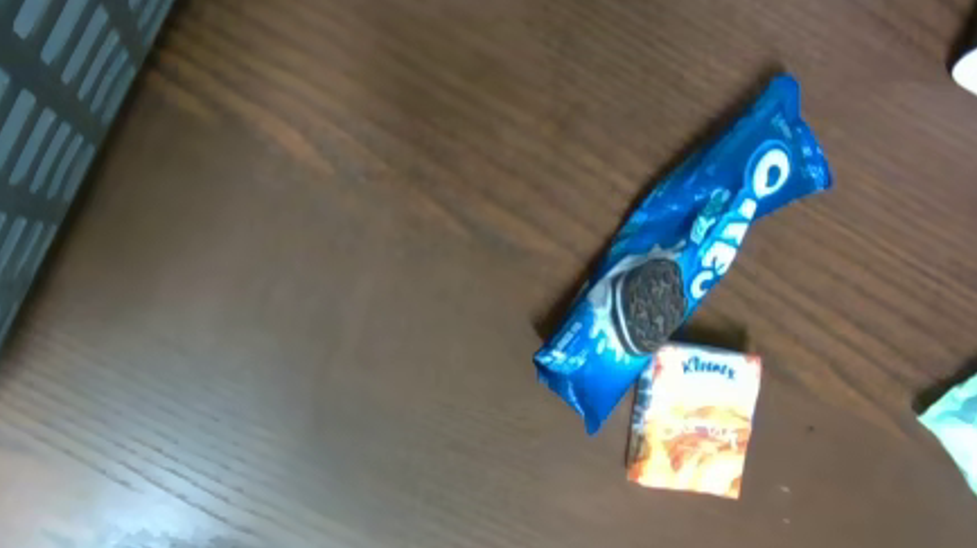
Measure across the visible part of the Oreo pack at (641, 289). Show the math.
Real span ≈ 17.9 cm
Edge pixels: (550, 386), (803, 120)
Span in the image = √((803 − 550)² + (386 − 120)²) = 367 px
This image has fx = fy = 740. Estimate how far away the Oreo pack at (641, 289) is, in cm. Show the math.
Distance from the camera = focal length × real span ÷ span in the image = 740 × 17.9 ÷ 367 = 36.1 cm
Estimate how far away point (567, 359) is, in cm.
35.2
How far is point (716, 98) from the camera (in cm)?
37.6
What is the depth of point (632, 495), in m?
0.390
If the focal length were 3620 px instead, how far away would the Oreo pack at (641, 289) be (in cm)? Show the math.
Distance from the camera = focal length × real span ÷ span in the image = 3620 × 17.9 ÷ 367 = 176.6 cm
